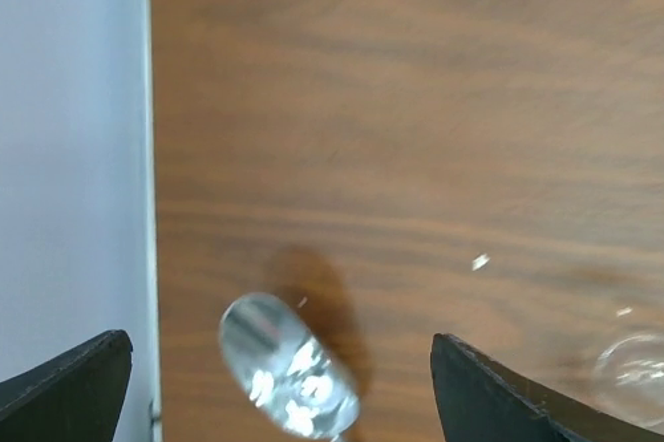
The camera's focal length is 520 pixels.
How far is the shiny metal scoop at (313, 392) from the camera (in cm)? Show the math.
Real size ~ 5.7 cm
Edges: (277, 424), (343, 366)
Size in the image = sqrt((343 - 277)**2 + (424 - 366)**2) = 88 px
Distance = focal length * real size / size in the image = 520 * 5.7 / 88 = 33.7 cm
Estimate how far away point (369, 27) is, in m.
0.302
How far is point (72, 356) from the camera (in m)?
0.115
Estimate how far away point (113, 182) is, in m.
0.368
